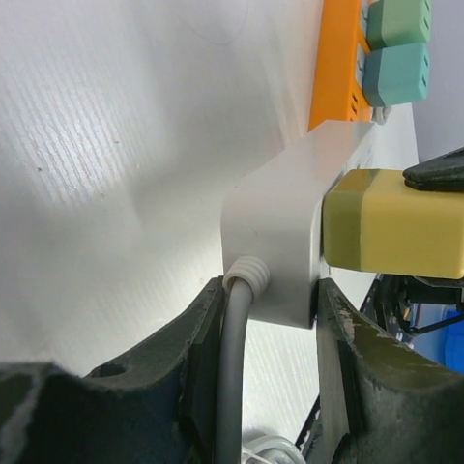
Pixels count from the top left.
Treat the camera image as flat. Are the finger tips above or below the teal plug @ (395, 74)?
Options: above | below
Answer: below
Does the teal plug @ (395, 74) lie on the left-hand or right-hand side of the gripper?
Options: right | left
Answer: right
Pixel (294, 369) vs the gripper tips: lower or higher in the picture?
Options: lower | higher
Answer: lower
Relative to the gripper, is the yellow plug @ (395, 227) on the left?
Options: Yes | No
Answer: No
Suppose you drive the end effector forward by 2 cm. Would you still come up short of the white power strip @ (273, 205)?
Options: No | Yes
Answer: No
